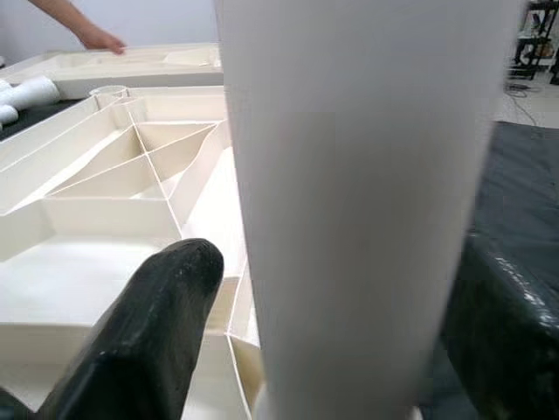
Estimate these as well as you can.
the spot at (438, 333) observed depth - 2.9 in
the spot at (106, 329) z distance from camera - 2.4 in
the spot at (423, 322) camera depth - 2.6 in
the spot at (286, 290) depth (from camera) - 2.5 in
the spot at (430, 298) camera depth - 2.6 in
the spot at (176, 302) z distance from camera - 2.7 in
